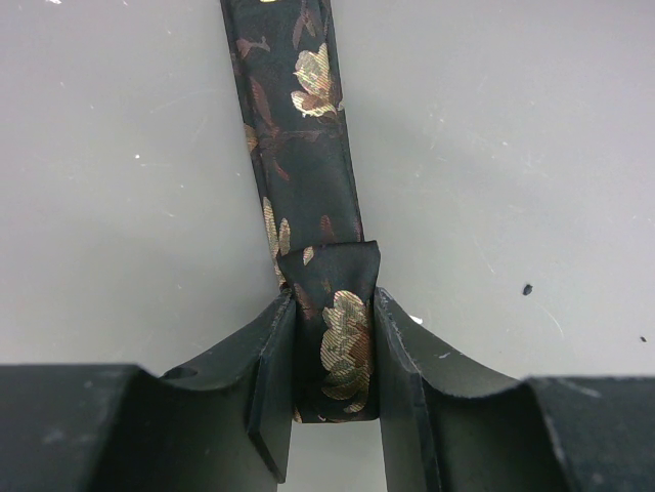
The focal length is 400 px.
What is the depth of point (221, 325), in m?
0.155
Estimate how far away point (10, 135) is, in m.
0.154
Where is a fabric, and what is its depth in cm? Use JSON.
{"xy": [282, 48], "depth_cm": 13.6}
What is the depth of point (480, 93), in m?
0.151
